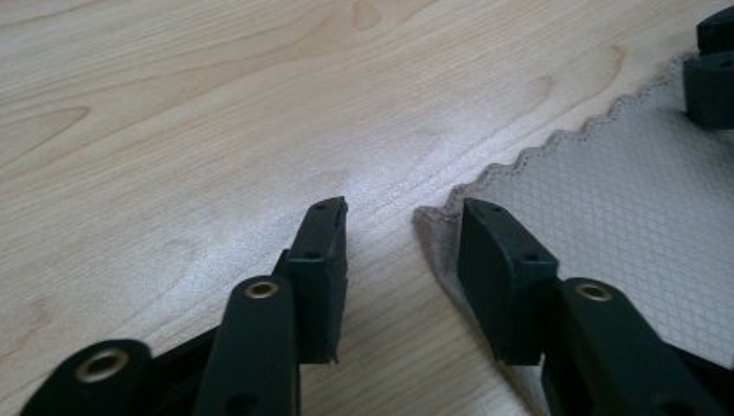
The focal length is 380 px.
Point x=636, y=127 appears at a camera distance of 130 millimeters.
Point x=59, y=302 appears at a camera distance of 106 millimeters.
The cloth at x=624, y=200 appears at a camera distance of 120 millimeters.
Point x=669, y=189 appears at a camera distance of 122 millimeters.
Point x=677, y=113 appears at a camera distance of 132 millimeters.
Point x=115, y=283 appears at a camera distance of 108 millimeters.
